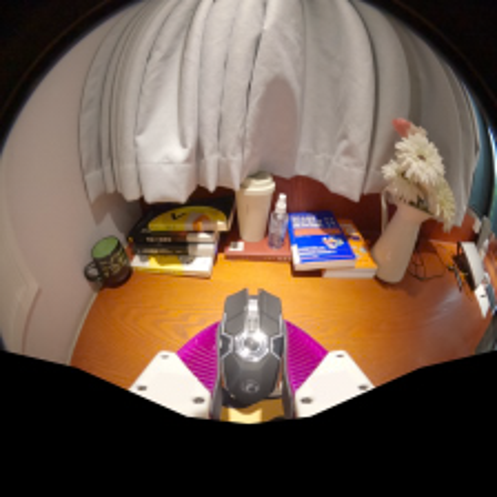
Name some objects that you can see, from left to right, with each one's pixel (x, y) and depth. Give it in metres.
1. dark green mug: [109, 267]; 0.352 m
2. black book: [160, 236]; 0.439 m
3. yellow book: [167, 265]; 0.430 m
4. black book: [178, 249]; 0.437 m
5. black book: [211, 214]; 0.468 m
6. red book: [236, 249]; 0.477 m
7. white travel cup: [254, 198]; 0.409 m
8. clear spray bottle: [278, 222]; 0.431 m
9. blue book: [318, 240]; 0.461 m
10. yellow book: [364, 267]; 0.412 m
11. white vase: [393, 251]; 0.379 m

